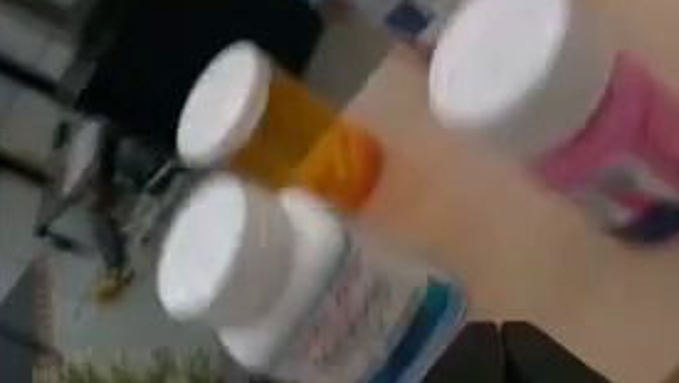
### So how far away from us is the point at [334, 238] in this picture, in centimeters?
21.6

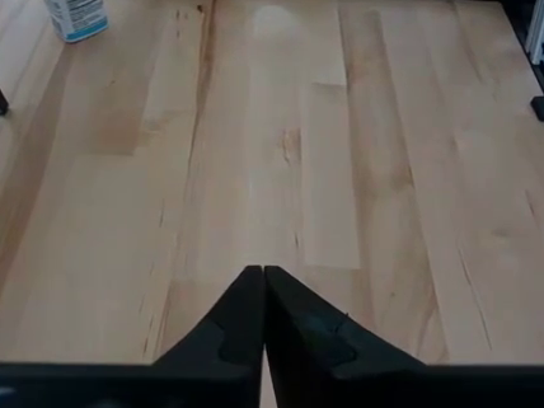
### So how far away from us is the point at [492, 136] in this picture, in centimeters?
38.9

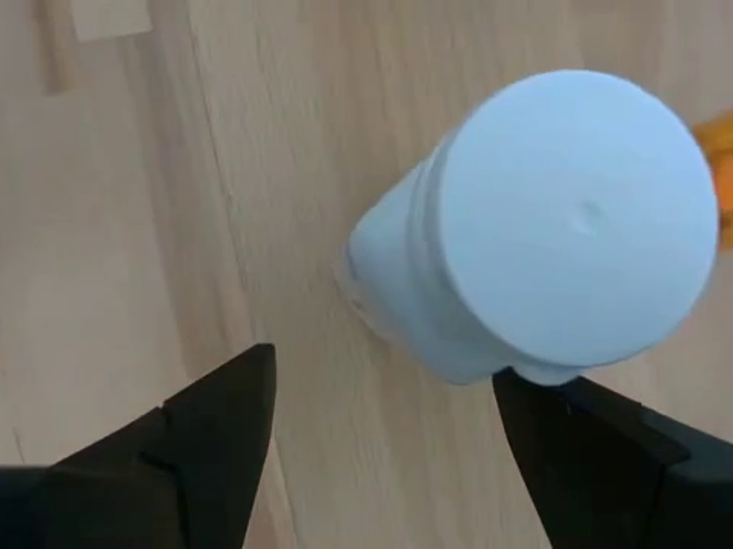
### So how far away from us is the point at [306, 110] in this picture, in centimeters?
14.5

